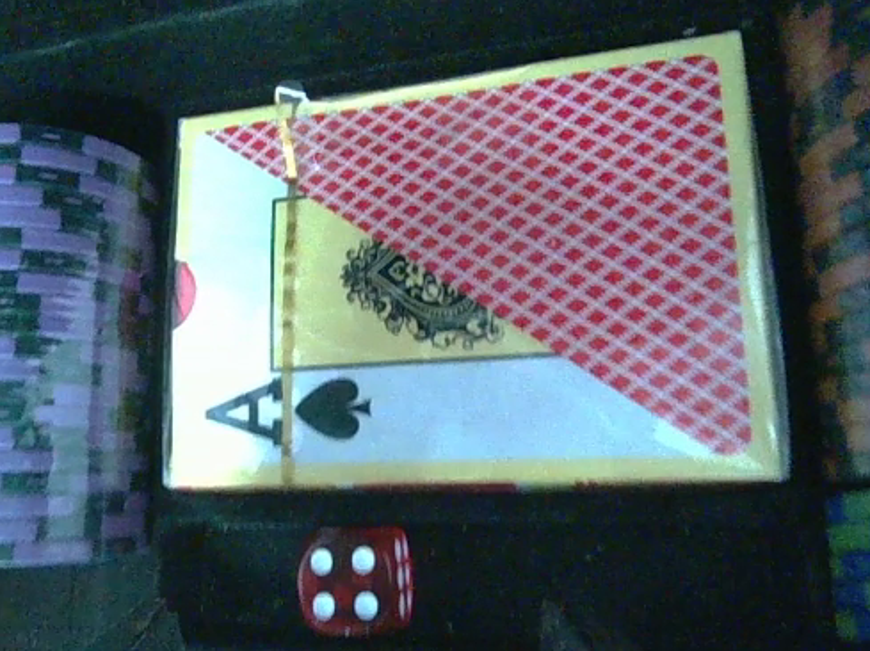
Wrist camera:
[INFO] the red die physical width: 1.8 centimetres
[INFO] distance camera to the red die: 10.9 centimetres
